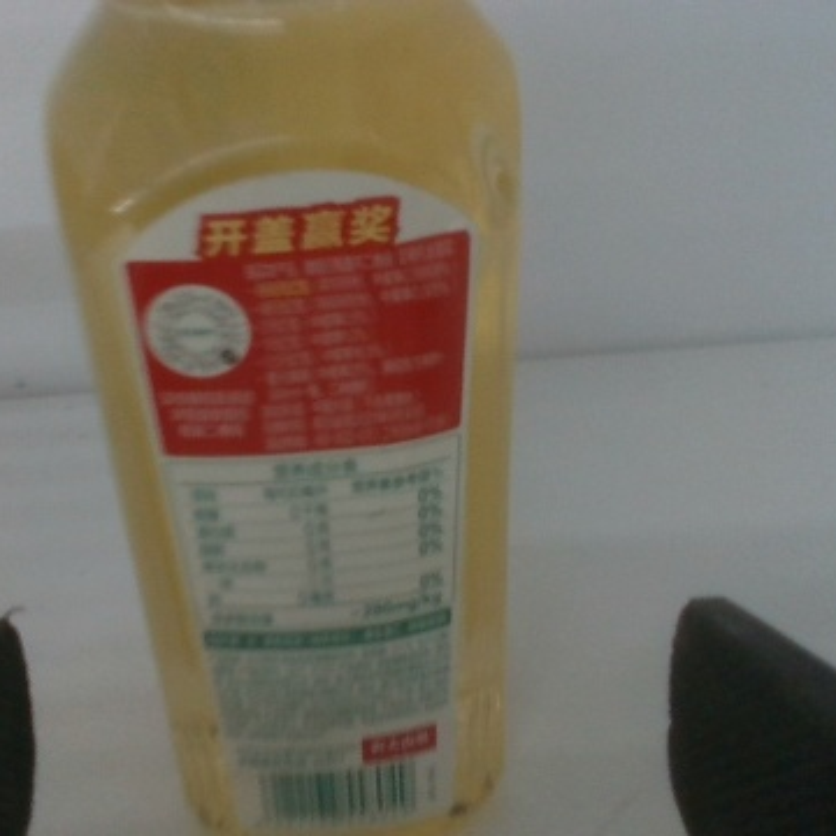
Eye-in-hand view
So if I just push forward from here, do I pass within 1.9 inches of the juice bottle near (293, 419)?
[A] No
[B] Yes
[B] Yes
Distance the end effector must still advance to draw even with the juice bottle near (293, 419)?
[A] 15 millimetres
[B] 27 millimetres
[B] 27 millimetres
